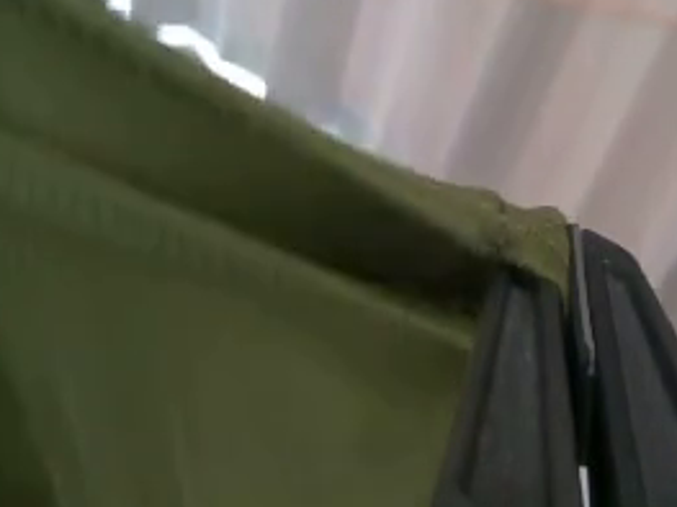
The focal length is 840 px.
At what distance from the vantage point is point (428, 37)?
57.45 inches

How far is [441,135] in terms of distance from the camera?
153.1 cm

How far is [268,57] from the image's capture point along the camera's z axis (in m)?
1.694

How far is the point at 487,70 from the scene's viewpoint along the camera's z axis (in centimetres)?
138.6

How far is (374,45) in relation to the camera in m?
1.557

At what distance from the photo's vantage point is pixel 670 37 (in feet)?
3.793
